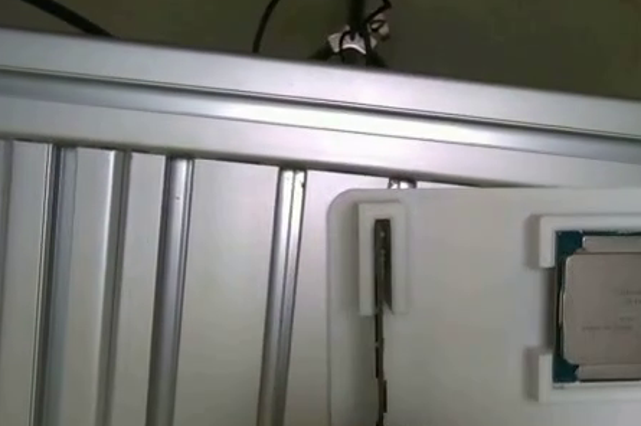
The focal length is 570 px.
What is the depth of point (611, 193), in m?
0.20
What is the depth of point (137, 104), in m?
0.20
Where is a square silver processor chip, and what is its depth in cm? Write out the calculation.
Position in the image: (622, 297)
Edges: (622, 254), (622, 376)
Size in pixels = 376 - 254 = 122 px
Physical size ≈ 4.2 cm
Distance = focal length × physical size / size in pixels = 570 × 4.2 / 122 = 19.6 cm
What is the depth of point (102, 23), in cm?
101.8
